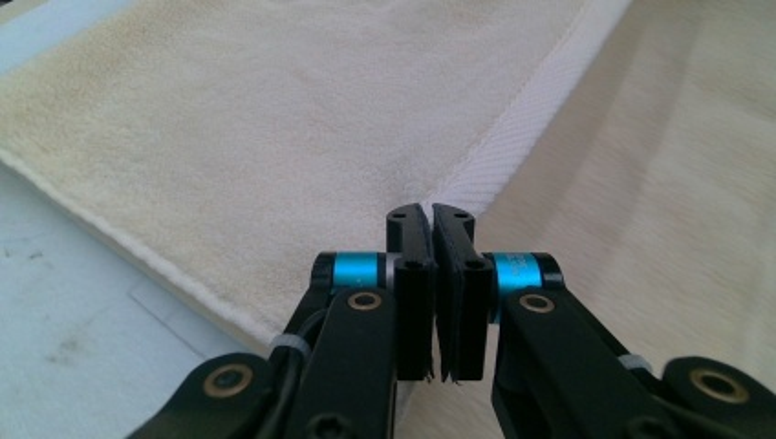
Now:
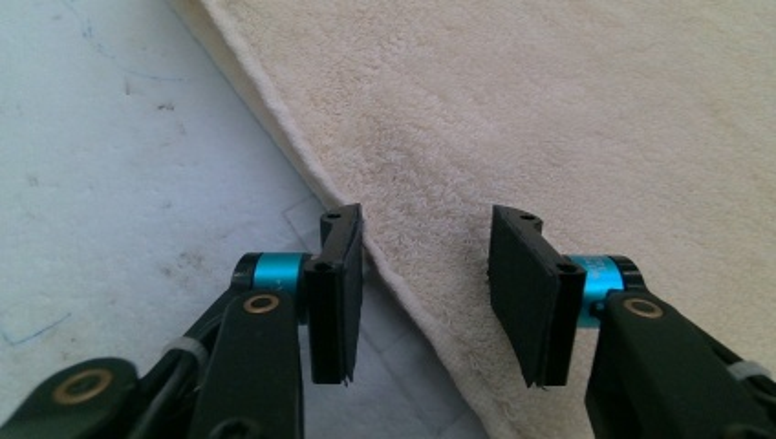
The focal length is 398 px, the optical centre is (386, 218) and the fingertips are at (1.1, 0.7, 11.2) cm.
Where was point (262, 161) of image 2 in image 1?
[109, 266]
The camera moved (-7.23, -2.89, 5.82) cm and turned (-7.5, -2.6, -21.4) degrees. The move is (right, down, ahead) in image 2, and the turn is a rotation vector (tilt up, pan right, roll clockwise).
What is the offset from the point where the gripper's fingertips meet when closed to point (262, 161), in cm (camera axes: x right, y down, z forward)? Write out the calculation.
In image 1: (109, 266)
Lens distortion: small
Without the rotation = (109, 266) rotated by (7.5, 2.6, 21.4) degrees = (143, 115)
Disparity in x = 143 - 262 = -119 px
Pixels from centre = 143 - 386 = -243 px
Depth = (focal length * move right - pixels from centre * move ahead) / disparity = (398 * (-7.23) - (-243) * 5.82) / (-119) = (-2877.54 - (-1414.26)) / (-119) = -1463.28 / (-119) = 12.3 cm
Right of the camera = (x - centre x) * depth / focal length = (262 - 386) * 12.3 / 398 = -3.8 cm
Down from the camera = (y - centre y) * depth / focal length = (161 - 218) * 12.3 / 398 = -1.8 cm
From the fingertips = (right, down, depth) - fingertips = (-3.8, -1.8, 12.3) - (1.1, 0.7, 11.2) = (-4.9, -2.5, 1.1) cm
Would the fingertips close on that exact spot? no
